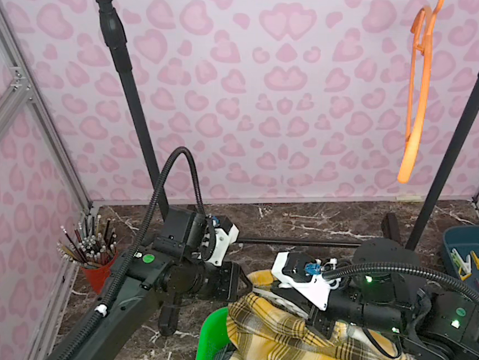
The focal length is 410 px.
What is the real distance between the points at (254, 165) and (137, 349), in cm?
57.9
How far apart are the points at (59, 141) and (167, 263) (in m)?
0.732
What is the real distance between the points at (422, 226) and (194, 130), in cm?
61.8
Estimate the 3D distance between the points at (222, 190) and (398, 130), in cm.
52.6
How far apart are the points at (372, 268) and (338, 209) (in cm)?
77.2
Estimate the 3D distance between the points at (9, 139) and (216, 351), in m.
0.670
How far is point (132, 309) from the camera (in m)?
0.505
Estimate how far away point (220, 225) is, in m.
0.724
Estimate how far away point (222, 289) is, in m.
0.687
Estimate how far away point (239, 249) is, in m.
1.135
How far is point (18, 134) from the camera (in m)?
0.957
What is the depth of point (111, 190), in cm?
125.6
